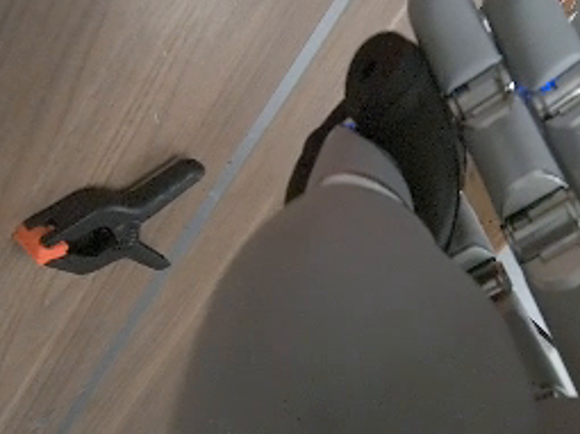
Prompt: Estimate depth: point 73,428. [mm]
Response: 564 millimeters.

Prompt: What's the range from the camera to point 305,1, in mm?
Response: 387 millimeters.

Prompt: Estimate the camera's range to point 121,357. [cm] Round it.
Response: 54 centimeters.

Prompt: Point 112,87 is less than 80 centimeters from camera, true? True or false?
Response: True.

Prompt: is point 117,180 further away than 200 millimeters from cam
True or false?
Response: True.

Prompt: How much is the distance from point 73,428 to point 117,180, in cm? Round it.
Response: 31 centimeters.

